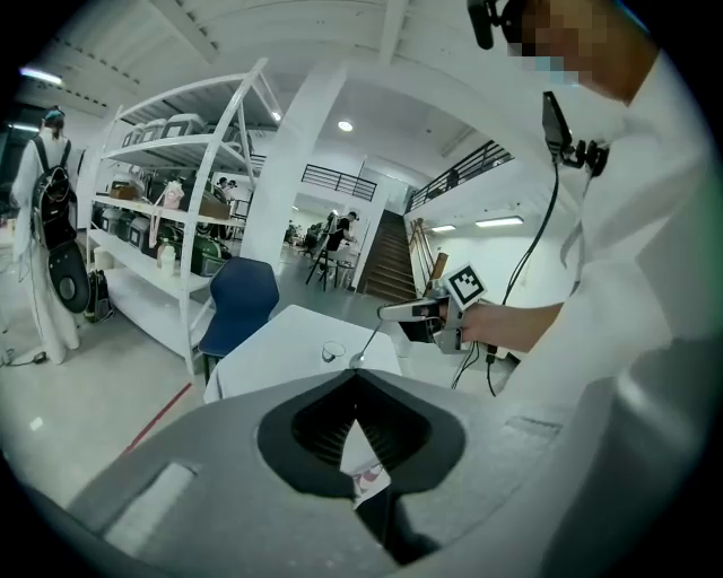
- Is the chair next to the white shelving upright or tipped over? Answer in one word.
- Upright
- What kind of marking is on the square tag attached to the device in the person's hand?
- A black-and-white blocky square code
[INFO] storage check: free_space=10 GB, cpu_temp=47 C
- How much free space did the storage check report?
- 10 GB
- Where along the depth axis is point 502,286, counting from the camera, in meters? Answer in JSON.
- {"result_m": 2.96}
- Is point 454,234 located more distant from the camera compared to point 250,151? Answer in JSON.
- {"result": true}
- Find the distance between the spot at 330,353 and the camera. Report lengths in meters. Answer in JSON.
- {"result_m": 0.55}
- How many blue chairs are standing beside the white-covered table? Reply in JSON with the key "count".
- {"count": 1}
